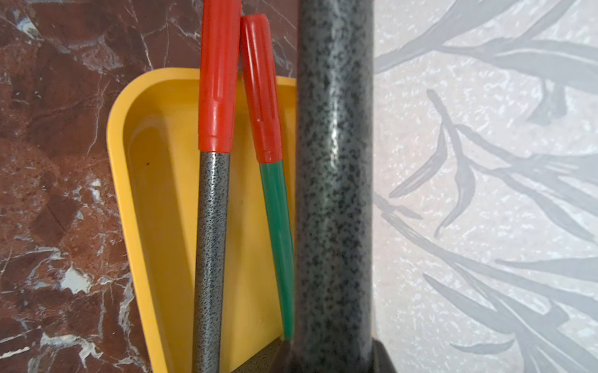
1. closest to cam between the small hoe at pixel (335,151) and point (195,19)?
Going with the small hoe at pixel (335,151).
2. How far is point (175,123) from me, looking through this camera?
Approximately 28.3 cm.
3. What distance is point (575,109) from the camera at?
Looks like 29.7 cm.
